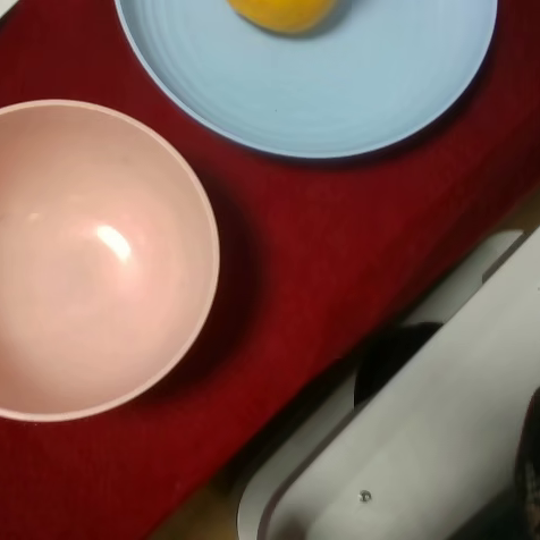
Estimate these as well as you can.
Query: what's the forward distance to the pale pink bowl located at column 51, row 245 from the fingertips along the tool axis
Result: Close to 0.247 metres.
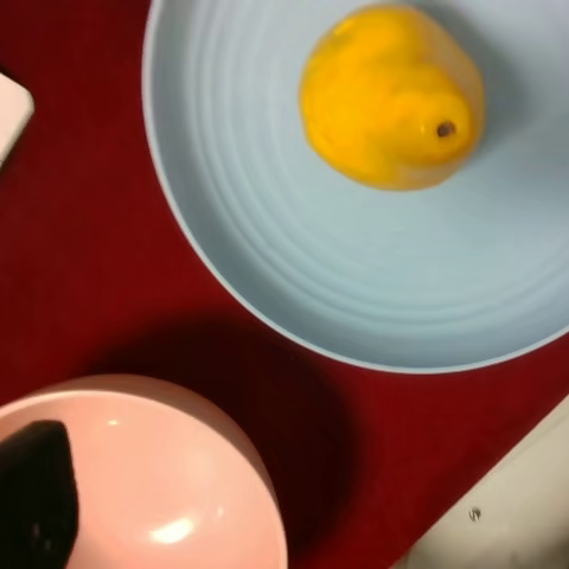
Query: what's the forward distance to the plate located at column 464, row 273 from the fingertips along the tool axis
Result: Close to 0.202 metres.
